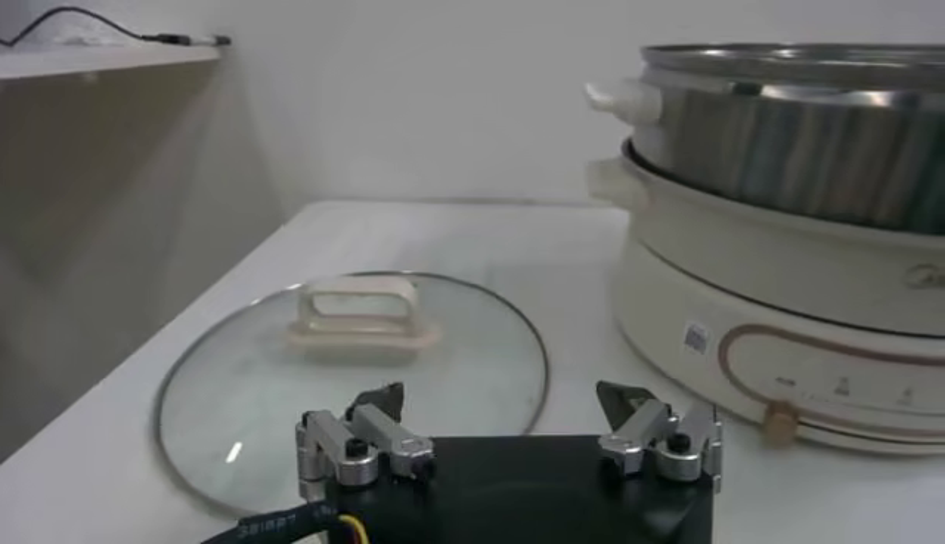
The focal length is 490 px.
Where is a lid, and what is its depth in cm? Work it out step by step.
Pixel: (349, 334)
Edges: (156, 439), (527, 322)
Span in the image = √((527 − 156)² + (439 − 322)²) = 389 px
Physical span ≈ 28.3 cm
Depth = focal length × physical span ÷ span in the image = 490 × 28.3 ÷ 389 = 35.6 cm
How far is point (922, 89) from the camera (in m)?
0.204
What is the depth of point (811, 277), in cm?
25.8
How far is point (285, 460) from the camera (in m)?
0.296
